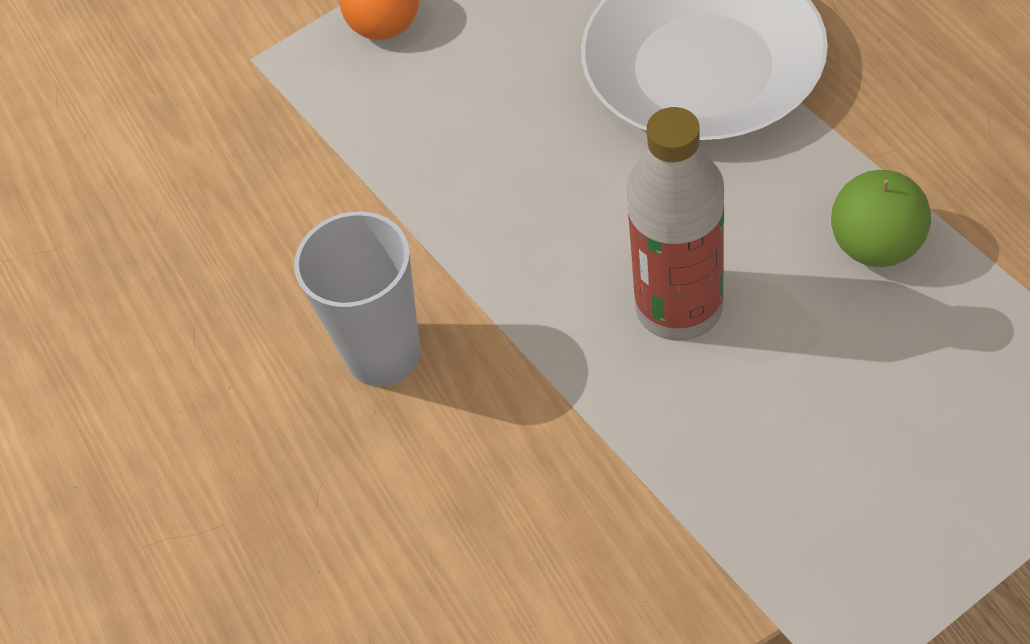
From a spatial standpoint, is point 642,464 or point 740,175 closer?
point 642,464

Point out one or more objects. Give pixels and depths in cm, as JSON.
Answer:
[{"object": "plate", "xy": [705, 59], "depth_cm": 115.9}, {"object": "cup", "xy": [359, 273], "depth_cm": 102.0}]

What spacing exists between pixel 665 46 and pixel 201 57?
14.08 inches

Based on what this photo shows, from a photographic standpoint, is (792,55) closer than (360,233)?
No

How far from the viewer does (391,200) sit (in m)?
1.12

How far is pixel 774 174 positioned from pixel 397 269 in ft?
0.92

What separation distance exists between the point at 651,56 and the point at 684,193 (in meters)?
0.28

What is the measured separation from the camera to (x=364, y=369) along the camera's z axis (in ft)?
3.34

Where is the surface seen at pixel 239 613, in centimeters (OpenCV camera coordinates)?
(-16.8, 17.8, 96.2)

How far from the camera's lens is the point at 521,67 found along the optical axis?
3.871 ft

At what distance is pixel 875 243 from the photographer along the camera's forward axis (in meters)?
1.01

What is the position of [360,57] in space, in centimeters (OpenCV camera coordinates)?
(-11.8, -20.1, 120.3)

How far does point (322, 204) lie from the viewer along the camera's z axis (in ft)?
3.71

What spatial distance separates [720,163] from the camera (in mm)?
1111

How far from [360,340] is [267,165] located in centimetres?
23.0

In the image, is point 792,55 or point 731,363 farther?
point 792,55

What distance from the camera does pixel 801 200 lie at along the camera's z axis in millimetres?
1086

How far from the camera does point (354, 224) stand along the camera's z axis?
0.99 metres
